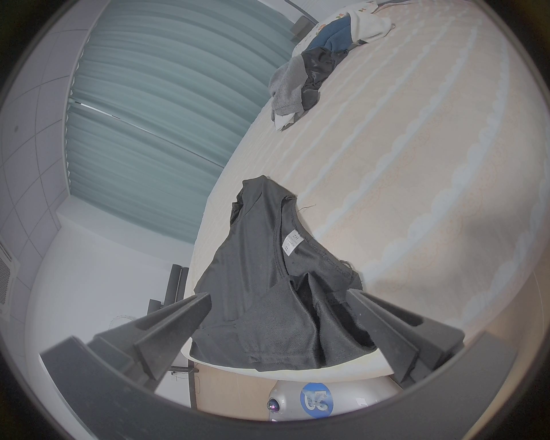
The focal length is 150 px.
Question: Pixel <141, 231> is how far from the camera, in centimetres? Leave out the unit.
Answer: 198.4

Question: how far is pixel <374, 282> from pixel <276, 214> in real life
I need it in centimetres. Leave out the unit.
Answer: 19.1

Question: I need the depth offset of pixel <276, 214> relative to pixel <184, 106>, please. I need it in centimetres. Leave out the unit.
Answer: -88.3

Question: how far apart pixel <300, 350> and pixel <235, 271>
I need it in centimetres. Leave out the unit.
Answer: 23.8

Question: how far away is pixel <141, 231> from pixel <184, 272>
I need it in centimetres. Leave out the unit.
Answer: 104.8

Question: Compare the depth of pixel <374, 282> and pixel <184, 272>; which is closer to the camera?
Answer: pixel <374, 282>

